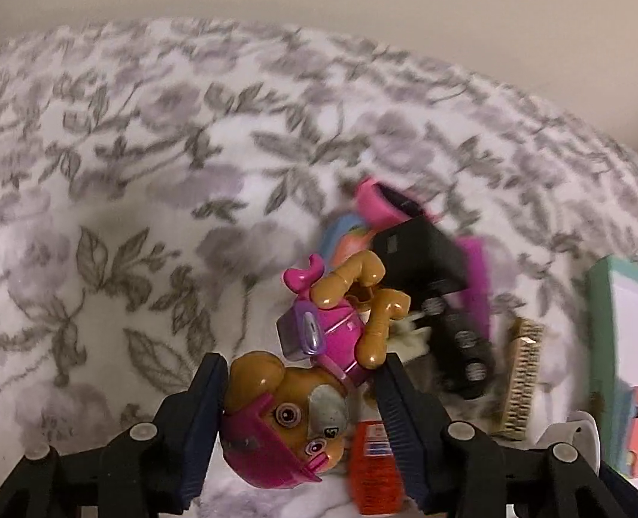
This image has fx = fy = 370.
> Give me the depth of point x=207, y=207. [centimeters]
Roughly 24.6 cm from the viewpoint.
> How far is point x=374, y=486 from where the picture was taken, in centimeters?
Roughly 15.7 cm from the viewpoint.
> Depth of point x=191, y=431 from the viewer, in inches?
It's 2.9 in away.
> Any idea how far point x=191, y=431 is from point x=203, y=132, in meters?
I'd say 0.263 m.
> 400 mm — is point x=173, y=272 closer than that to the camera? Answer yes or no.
Yes
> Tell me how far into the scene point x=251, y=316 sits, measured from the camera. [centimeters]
Maybe 21.3 cm.
